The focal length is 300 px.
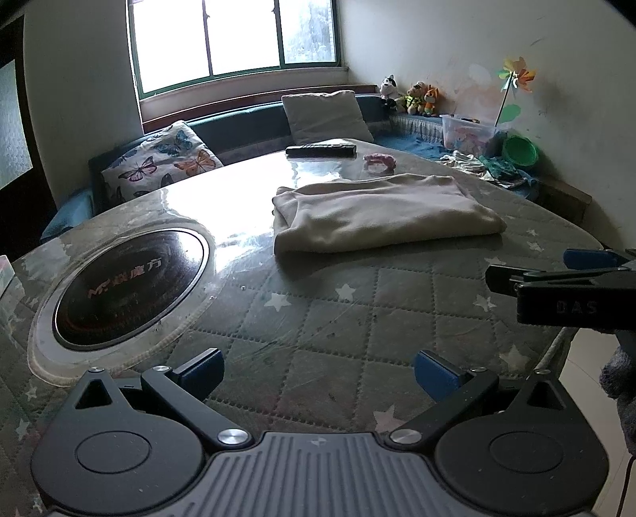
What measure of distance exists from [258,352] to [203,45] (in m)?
2.875

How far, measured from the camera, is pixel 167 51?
1.879 m

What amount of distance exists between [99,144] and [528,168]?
2671 millimetres

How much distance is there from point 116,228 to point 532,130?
2089 mm

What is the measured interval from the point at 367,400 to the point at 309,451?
0.130 metres

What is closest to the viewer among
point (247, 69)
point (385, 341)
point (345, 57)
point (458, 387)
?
point (458, 387)

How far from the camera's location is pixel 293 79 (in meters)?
2.473

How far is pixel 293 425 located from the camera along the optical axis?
0.160 metres

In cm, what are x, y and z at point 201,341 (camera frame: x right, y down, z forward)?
(-9.4, 6.6, 22.0)

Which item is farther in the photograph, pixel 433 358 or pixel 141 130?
pixel 141 130

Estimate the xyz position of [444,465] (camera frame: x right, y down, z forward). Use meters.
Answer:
(0.026, 0.042, 0.046)

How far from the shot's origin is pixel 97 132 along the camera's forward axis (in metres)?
1.388

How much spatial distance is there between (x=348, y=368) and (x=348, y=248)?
14.0 cm

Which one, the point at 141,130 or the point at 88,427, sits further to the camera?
the point at 141,130

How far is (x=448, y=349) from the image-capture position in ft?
0.641

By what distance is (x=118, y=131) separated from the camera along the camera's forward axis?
1478mm

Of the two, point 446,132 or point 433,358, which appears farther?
point 446,132

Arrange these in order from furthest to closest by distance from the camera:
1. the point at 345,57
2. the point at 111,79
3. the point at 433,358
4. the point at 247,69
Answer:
the point at 345,57 > the point at 247,69 > the point at 111,79 > the point at 433,358

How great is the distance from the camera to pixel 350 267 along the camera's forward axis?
287 mm

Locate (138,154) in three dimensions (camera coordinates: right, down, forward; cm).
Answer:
(-100.0, -60.4, 137.0)

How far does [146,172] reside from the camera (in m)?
1.335

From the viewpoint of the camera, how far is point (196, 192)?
52.2cm

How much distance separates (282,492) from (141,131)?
2.129 m
